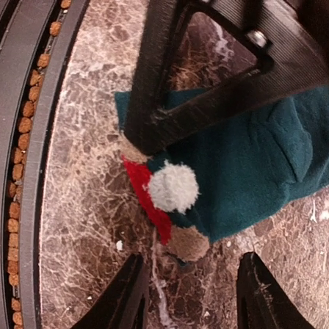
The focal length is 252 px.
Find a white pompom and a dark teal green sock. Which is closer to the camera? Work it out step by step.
White pompom: at (173, 187), depth ≈ 10.3 cm
Dark teal green sock: at (256, 157), depth ≈ 14.0 cm
Compare the depths: 10.3 < 14.0
Answer: white pompom
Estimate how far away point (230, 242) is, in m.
0.15
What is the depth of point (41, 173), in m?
0.11
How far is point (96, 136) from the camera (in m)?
0.12
